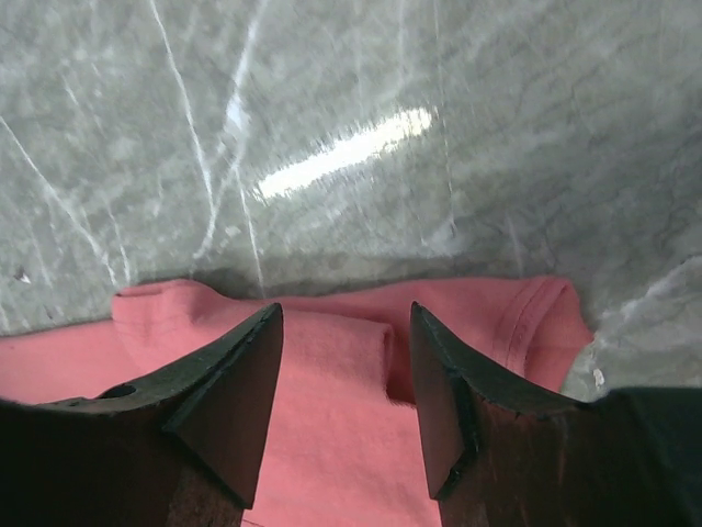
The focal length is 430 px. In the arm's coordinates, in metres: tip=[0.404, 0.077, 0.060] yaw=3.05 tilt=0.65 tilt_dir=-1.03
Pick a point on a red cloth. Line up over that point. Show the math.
Red cloth: at (342, 466)
Spot straight below the gripper: (391, 269)
Error right in the image: about -0.013 m
Error up in the image: about -0.097 m
Image right, in the arm's axes = (cos(yaw), sin(yaw)) = (cos(3.05), sin(3.05)) = (-0.996, 0.091)
Image up, in the arm's axes = (-sin(yaw), cos(yaw)) = (-0.091, -0.996)
Move = error right * image right + error up * image up = -0.013 * (-0.996, 0.091) + (-0.097) * (-0.091, -0.996) = (0.022, 0.095) m
Target = tip + move = (0.404, 0.077) + (0.022, 0.095) = (0.426, 0.172) m
Distance to move = sqrt(0.022^2 + 0.095^2) = 0.098 m
Lined up to begin with (within 0.02 m)? 0.098 >= 0.02, so no
